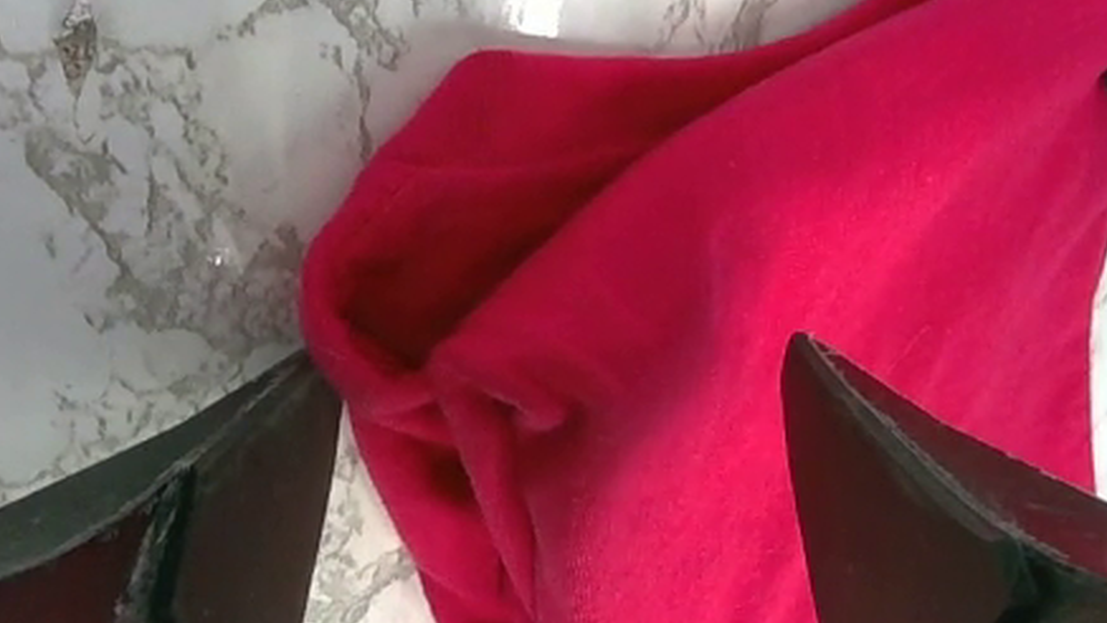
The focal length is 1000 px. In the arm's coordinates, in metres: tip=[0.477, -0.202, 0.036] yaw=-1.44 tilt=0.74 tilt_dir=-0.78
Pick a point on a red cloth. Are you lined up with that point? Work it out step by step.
Red cloth: pixel (561, 282)
Going straight down, the gripper lands at: (555, 366)
Error right in the image ≈ -0.003 m
Error up in the image ≈ 0.018 m
Image right, in the arm's axes = (cos(yaw), sin(yaw)) = (cos(-1.44), sin(-1.44)) = (0.130, -0.991)
Image up, in the arm's axes = (-sin(yaw), cos(yaw)) = (0.991, 0.130)
Move = error right × image right + error up × image up = -0.003 × (0.130, -0.991) + 0.018 × (0.991, 0.130) = (0.017, 0.005) m
Target = tip + move = (0.477, -0.202) + (0.017, 0.005) = (0.494, -0.197) m
Length of the move = √(0.017² + 0.005²) = 0.018 m
Lined up (within 0.02 m)? 0.018 < 0.02, so yes
